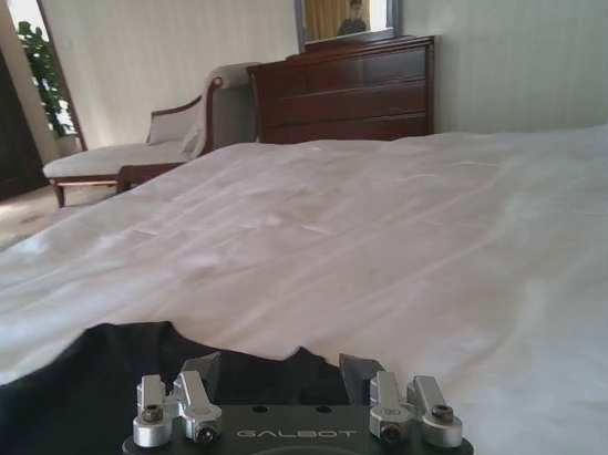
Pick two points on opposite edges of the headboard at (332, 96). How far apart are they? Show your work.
Physical size ≈ 109.9 cm
Endpoints: (257, 106), (433, 84)
Size in the image = √((433 - 257)² + (106 - 84)²) = 177 px
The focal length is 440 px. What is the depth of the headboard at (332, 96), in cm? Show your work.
Depth = focal length × physical size / size in the image = 440 × 109.9 / 177 = 273.2 cm
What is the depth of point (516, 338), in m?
0.38
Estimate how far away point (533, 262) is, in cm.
48.4
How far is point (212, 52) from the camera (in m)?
3.35
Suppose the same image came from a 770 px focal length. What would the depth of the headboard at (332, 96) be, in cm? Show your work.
Depth = focal length × physical size / size in the image = 770 × 109.9 / 177 = 478.1 cm
